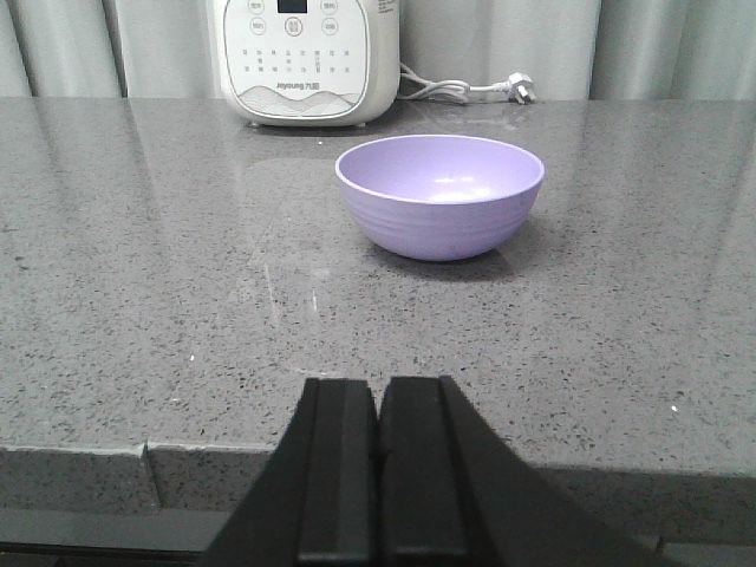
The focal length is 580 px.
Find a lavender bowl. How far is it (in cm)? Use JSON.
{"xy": [444, 183], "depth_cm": 43.8}
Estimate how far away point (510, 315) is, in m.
0.328
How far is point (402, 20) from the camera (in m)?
0.769
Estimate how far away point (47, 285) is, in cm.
36.6
